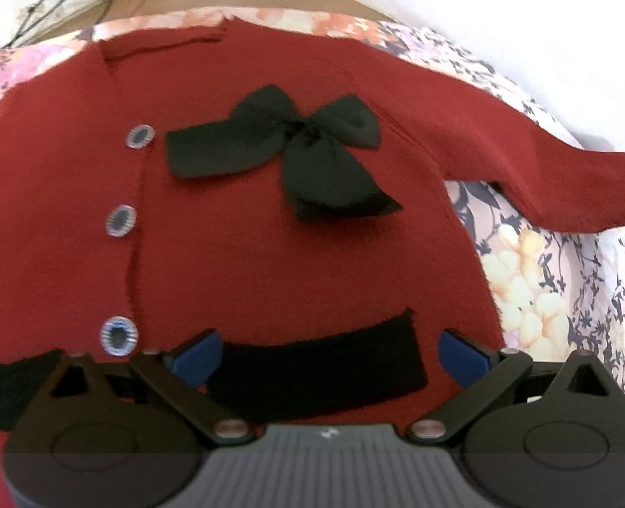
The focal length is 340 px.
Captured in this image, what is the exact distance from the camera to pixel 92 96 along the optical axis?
0.220m

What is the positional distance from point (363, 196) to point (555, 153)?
0.244 metres

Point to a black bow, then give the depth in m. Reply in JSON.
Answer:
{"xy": [307, 151], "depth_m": 0.220}

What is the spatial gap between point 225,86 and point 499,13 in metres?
0.332

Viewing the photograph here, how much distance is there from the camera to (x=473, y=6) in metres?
0.298

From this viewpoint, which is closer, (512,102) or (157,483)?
(157,483)

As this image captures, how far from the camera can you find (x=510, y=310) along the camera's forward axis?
0.656 ft

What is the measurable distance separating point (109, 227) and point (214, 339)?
109 mm

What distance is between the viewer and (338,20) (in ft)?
1.069

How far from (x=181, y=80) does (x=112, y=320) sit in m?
0.203

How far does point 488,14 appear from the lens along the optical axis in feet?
0.955

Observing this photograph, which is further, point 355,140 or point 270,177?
point 355,140

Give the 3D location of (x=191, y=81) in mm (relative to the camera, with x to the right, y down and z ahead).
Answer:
(-102, -144, 244)

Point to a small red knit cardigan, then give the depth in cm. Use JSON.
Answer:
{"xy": [244, 242], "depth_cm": 18.6}

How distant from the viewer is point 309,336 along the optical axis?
6.63 inches

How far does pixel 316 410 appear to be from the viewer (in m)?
0.153

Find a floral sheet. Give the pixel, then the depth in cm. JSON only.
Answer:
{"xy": [543, 297], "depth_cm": 20.9}

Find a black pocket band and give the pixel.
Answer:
(325, 370)

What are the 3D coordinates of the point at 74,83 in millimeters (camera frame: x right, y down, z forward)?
(-219, -153, 220)

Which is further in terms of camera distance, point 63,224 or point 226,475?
point 63,224

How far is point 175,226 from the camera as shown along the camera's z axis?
0.605 feet
